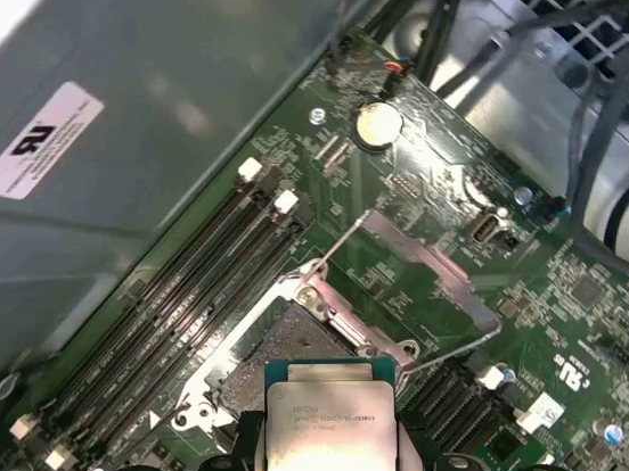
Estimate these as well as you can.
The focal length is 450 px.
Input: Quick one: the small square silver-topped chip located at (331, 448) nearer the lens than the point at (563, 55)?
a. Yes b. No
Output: a
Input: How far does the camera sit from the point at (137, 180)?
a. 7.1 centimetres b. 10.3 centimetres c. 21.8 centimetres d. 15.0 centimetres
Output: d
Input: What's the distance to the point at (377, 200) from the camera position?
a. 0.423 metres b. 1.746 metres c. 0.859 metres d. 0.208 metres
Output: d
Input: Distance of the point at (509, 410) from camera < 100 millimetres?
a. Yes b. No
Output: b
